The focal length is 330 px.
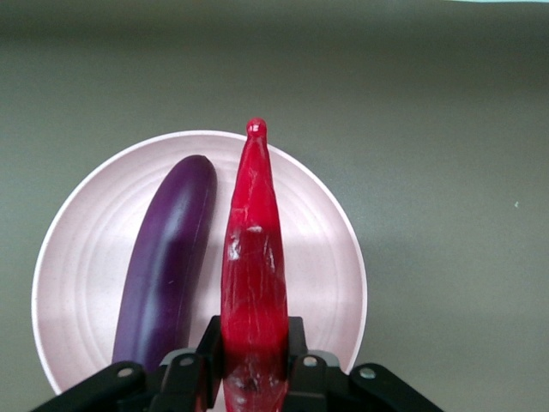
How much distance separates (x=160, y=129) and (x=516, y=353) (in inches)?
11.15

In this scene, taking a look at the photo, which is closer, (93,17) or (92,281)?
(92,281)

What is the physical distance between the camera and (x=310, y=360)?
11.8cm

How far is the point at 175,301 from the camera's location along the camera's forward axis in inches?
7.16

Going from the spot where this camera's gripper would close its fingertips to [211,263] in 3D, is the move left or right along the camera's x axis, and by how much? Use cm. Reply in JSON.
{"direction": "left", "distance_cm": 3.3}

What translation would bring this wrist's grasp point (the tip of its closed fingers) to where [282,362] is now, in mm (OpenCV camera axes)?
(12, -2, -35)

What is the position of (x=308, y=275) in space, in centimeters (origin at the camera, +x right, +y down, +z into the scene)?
(2.0, 4.3, 21.8)

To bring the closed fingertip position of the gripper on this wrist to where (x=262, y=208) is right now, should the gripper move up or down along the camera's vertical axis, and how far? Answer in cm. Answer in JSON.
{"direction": "up", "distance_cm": 6.3}

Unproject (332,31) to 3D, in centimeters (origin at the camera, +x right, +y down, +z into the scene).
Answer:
(4.0, -12.9, 23.9)

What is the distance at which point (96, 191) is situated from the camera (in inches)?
8.07

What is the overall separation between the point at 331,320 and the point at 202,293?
3.34 inches

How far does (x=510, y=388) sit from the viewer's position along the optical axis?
0.705 feet

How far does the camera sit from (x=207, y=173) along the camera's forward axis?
19.8 cm

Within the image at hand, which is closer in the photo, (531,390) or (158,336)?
(158,336)

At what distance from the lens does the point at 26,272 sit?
0.726 ft

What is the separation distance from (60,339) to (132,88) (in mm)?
170

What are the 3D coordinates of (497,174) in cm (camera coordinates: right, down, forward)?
(15.3, -2.4, 22.9)

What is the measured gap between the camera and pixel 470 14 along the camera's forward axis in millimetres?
240

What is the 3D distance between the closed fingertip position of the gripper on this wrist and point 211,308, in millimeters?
62

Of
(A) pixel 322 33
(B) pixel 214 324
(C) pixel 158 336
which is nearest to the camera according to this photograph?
(B) pixel 214 324

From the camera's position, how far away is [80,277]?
210mm

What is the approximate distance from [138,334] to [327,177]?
0.15 metres

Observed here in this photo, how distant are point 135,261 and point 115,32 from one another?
0.561 ft

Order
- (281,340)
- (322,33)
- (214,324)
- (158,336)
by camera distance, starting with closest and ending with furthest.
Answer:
1. (281,340)
2. (214,324)
3. (158,336)
4. (322,33)

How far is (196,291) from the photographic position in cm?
19.8

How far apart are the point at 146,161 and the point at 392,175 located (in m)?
0.16

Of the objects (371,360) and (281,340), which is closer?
(281,340)
